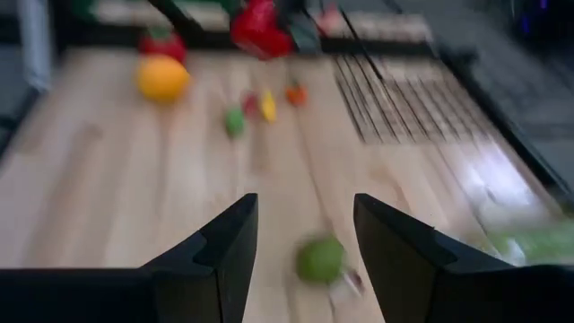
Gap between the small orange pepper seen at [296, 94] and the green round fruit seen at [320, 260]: 9.6 in
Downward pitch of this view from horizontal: 50°
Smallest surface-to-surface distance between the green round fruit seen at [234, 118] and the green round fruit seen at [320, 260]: 7.5 in
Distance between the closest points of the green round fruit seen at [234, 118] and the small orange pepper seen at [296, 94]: 3.6 in
